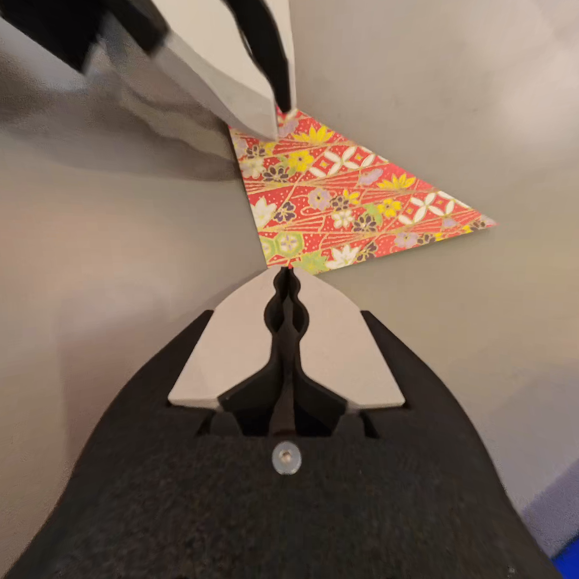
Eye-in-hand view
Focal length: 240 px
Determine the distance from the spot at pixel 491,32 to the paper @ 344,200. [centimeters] 19.9
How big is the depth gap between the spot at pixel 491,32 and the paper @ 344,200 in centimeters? 3.8
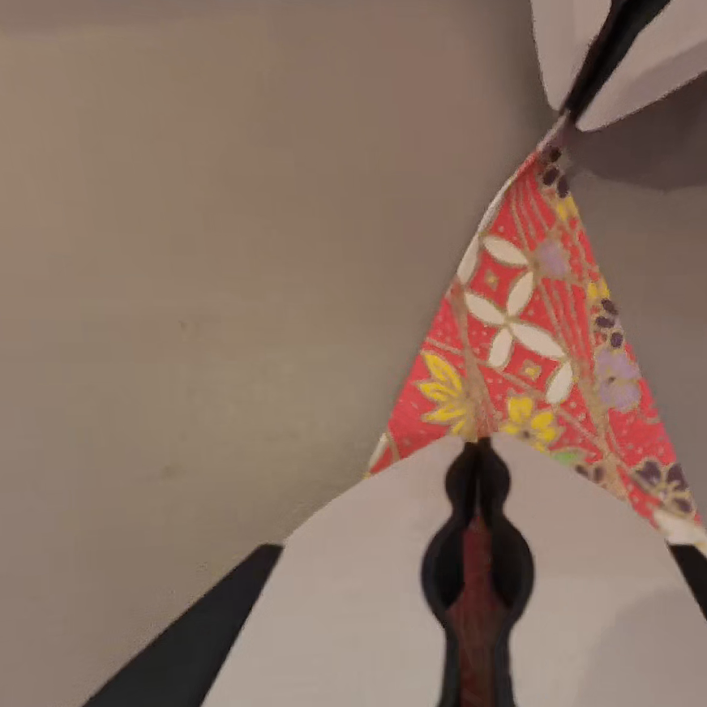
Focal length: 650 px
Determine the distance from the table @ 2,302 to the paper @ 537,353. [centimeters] 12.4
